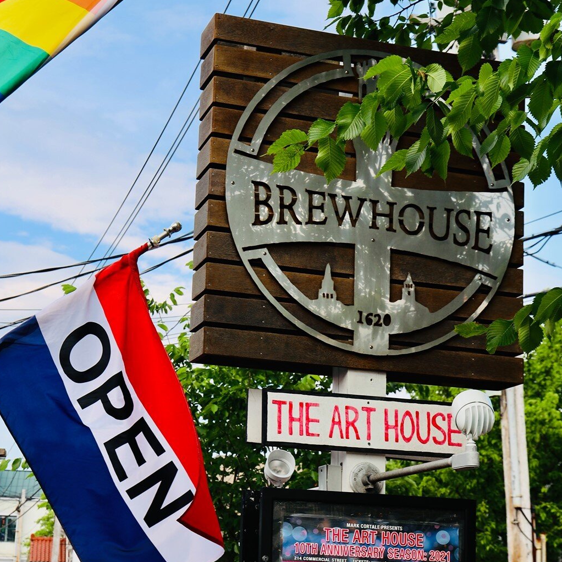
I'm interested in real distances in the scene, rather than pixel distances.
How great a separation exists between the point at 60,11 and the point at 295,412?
3.17m

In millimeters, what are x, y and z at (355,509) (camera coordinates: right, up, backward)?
(418, -1284, -5641)

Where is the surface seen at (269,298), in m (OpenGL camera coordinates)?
(-0.07, -0.10, -6.04)

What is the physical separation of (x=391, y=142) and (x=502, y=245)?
3.32ft

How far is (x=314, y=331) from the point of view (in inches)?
240

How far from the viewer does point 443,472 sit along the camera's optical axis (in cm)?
1976

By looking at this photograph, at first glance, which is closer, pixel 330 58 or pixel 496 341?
pixel 496 341

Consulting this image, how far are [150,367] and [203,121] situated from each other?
1.60 meters

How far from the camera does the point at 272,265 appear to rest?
6.07 metres

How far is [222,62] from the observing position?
6297mm

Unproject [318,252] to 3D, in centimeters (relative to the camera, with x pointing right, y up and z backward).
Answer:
(23, 18, -627)

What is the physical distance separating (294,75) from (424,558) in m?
3.10

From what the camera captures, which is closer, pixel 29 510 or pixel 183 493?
pixel 183 493

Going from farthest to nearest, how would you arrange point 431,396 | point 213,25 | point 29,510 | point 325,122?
point 29,510 → point 431,396 → point 213,25 → point 325,122

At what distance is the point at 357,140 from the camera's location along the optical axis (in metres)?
6.46

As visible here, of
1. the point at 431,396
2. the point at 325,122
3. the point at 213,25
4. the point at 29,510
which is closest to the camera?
the point at 325,122

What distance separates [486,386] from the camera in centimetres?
660

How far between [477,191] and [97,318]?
8.72ft

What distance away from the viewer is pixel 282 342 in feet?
19.8

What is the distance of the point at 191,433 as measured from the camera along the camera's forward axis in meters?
5.96

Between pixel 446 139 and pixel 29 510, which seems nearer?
pixel 446 139

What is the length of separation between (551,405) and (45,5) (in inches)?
637

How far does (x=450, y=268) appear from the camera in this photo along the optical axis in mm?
6562
